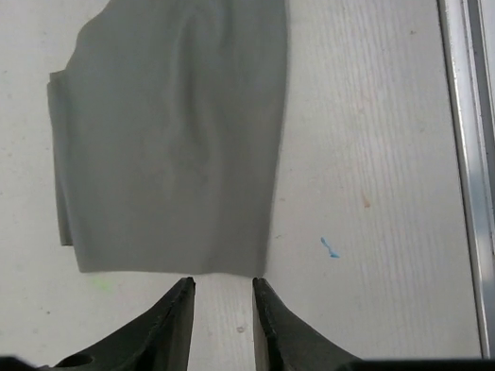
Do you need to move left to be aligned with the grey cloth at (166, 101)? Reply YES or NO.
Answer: YES.
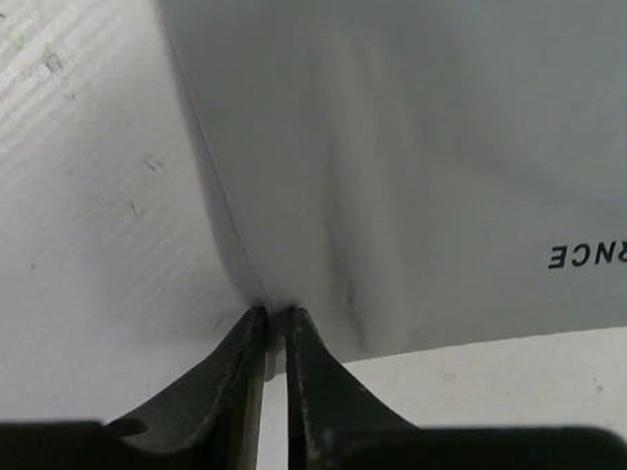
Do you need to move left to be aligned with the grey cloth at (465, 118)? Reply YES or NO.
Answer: NO.
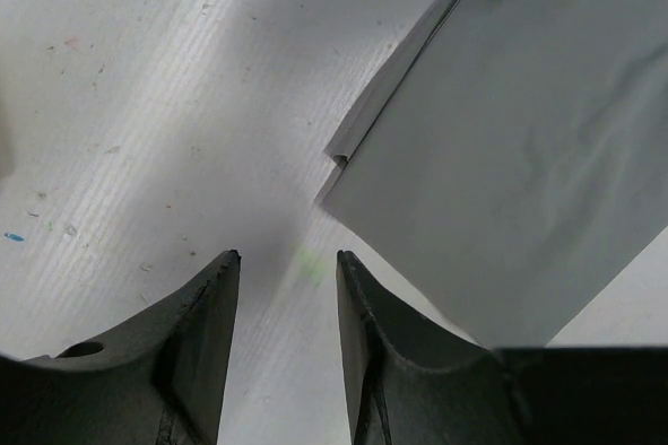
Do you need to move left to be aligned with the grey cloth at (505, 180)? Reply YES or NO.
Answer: NO.
